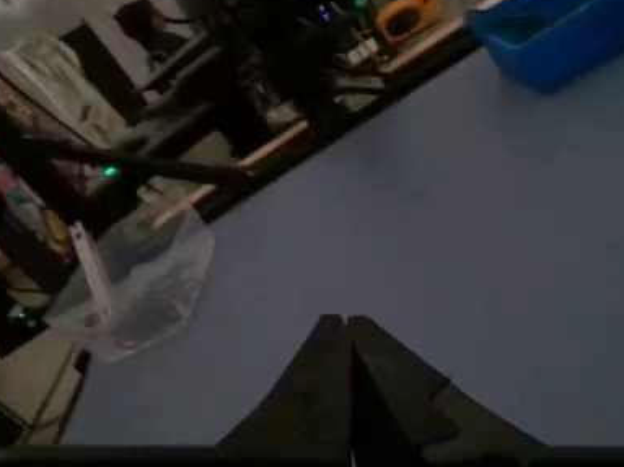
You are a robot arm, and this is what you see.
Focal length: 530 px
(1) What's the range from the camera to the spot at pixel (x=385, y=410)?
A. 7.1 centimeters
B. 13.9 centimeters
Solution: A
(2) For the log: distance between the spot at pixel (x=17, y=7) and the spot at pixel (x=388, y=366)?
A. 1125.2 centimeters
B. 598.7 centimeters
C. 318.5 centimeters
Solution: B
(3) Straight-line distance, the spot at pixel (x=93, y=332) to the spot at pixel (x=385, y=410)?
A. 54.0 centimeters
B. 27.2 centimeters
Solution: A
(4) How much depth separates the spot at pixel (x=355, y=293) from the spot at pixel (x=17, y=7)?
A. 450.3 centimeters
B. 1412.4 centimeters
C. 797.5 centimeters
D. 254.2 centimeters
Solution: A
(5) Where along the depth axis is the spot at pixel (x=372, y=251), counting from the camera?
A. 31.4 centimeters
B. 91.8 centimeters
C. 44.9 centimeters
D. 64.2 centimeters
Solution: C
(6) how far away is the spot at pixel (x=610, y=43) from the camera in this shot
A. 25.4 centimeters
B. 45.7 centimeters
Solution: B
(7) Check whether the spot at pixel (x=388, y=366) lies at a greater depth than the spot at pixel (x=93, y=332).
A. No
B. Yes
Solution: A
